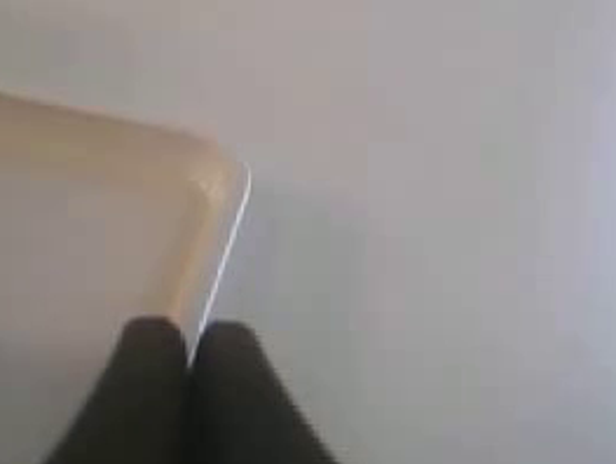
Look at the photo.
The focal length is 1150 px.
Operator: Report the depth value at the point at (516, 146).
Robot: Around 43.8 centimeters.
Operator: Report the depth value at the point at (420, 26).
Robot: Around 49.8 centimeters.
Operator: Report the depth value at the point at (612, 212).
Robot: Around 41.5 centimeters.
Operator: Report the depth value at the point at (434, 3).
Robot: Around 51.6 centimeters.
